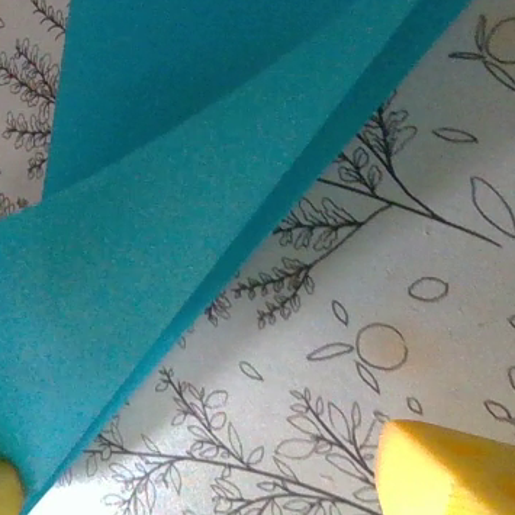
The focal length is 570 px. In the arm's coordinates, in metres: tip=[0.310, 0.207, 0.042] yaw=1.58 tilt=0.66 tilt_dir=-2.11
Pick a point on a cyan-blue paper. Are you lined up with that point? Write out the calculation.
Cyan-blue paper: pixel (238, 41)
Going straight down, the gripper lands at: (259, 391)
Gap right in the picture ≈ -0.001 m
Gap up in the picture ≈ 0.070 m
Picture right, in the arm's axes = (cos(yaw), sin(yaw)) = (cos(1.58), sin(1.58)) = (-0.009, 1.000)
Picture up, in the arm's axes = (-sin(yaw), cos(yaw)) = (-1.000, -0.009)
Move = gap right × picture right + gap up × picture up = -0.001 × (-0.009, 1.000) + 0.070 × (-1.000, -0.009) = (-0.070, -0.002) m
Target = tip + move = (0.310, 0.207) + (-0.070, -0.002) = (0.240, 0.205) m
Distance to move = √((-0.070)² + (-0.002)²) = 0.070 m
Lined up (within 0.02 m)? 0.070 ≥ 0.02, so no
